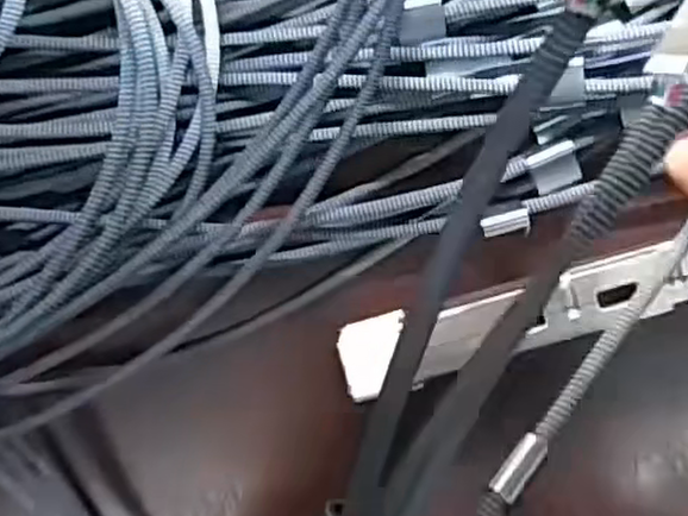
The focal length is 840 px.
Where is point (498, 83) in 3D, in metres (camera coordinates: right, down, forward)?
(0.047, -0.053, 0.245)

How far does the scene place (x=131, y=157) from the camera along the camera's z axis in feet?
0.744

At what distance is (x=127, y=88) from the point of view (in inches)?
8.75

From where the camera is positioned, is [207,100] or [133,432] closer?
[207,100]

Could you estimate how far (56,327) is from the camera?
23.7 cm

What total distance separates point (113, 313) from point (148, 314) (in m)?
0.011

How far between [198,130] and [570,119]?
0.109 metres

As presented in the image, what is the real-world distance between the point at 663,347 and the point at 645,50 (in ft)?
0.514

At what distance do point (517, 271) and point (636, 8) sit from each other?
0.290 feet

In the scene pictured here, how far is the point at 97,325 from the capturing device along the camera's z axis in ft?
0.818

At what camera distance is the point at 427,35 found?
0.238m

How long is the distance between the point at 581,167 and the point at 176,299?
0.126m

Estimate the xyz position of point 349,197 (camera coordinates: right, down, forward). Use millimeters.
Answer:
(2, -19, 261)

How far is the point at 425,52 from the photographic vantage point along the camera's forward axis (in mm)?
239

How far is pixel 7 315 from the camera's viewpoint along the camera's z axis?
0.734ft

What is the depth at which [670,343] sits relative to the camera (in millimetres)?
350

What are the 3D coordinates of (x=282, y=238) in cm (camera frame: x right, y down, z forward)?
(-1.7, -0.7, 24.9)

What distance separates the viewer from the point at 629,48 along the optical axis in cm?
24.0

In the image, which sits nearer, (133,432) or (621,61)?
(621,61)

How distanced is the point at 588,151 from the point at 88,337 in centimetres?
15.6
